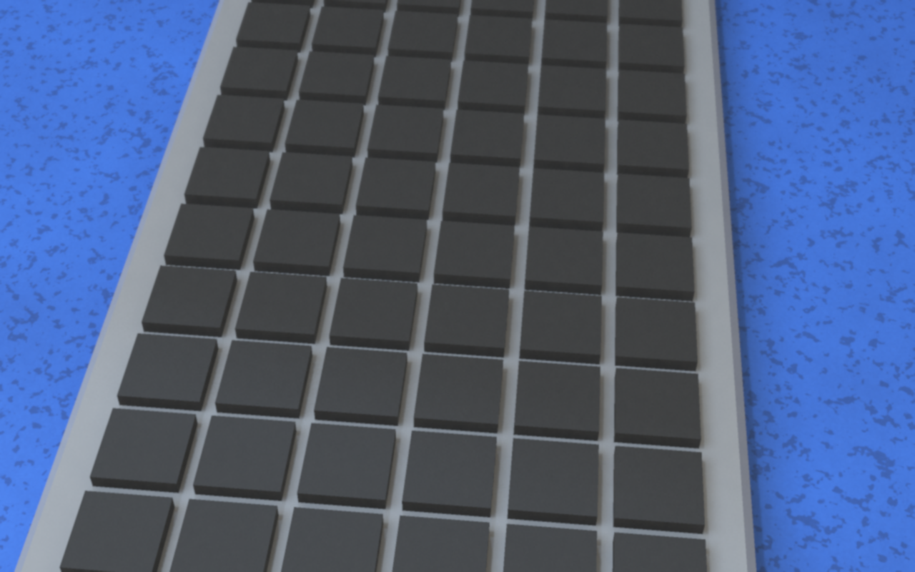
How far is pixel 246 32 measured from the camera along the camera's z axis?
0.34m

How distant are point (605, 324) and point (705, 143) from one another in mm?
63

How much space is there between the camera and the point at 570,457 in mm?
251

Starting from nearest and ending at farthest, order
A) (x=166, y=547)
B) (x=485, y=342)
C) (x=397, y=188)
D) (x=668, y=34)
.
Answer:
(x=166, y=547) < (x=485, y=342) < (x=397, y=188) < (x=668, y=34)

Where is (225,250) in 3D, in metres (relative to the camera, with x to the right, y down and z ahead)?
(-0.049, -0.007, 0.287)

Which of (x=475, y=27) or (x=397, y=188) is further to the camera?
(x=475, y=27)

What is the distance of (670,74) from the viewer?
0.33 m

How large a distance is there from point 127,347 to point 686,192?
0.408 ft

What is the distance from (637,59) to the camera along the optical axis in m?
0.33

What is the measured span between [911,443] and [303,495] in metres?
0.12

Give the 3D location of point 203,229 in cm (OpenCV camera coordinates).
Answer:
(-5.4, -1.2, 29.2)

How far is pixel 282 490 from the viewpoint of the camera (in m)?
0.25

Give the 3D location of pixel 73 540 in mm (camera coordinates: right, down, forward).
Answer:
(-67, 44, 238)

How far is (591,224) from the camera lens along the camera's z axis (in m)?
0.29

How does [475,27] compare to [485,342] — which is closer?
[485,342]

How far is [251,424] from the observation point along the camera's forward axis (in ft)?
0.84

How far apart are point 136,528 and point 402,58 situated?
0.14m

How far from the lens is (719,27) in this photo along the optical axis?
372mm

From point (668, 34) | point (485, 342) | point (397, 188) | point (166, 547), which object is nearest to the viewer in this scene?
point (166, 547)

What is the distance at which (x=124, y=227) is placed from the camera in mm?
316

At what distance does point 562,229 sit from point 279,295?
0.204ft

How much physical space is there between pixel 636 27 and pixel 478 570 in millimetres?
163
